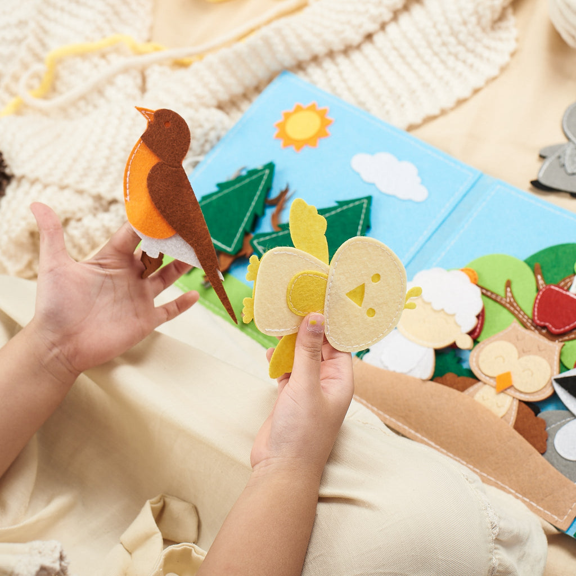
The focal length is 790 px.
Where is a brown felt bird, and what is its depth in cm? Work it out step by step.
Pixel: (169, 199)
Opposite edges: (141, 108), (234, 320)
Size in pixels = sqrt((234 - 141)^2 + (320 - 108)^2) = 232 px
True size ≈ 13.3 cm
Depth = focal length * true size / size in pixels = 790 * 13.3 / 232 = 45.3 cm
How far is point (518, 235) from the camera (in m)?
0.604
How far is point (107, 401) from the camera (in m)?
0.516
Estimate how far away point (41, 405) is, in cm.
49.3
